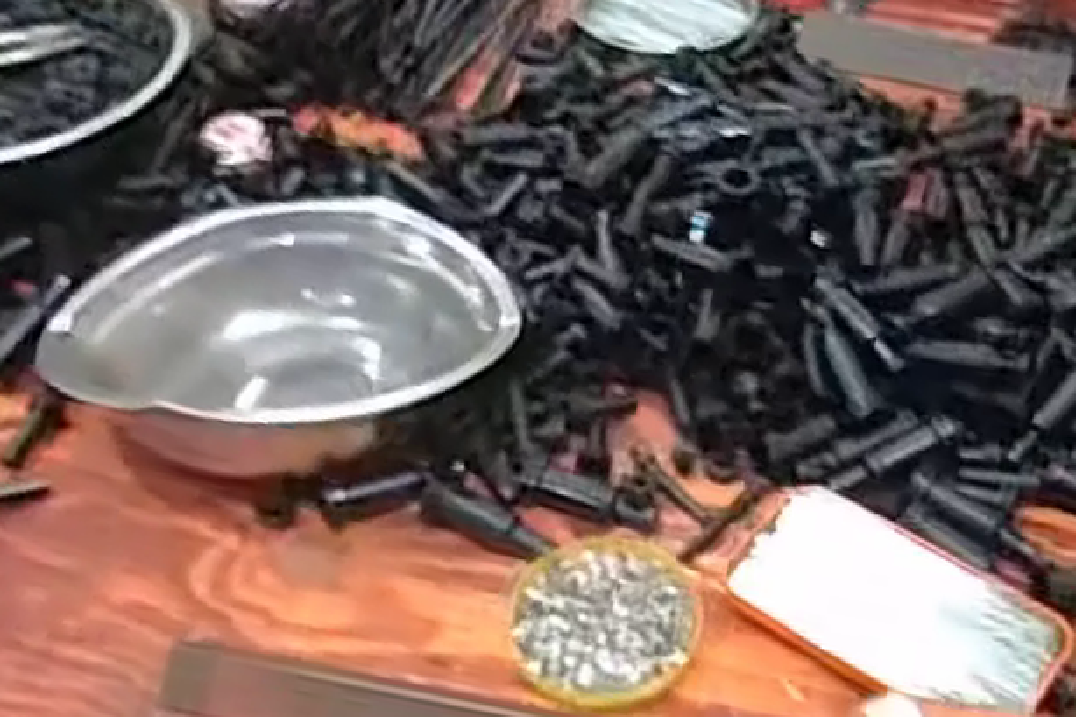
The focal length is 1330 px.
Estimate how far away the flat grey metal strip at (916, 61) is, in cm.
94.5
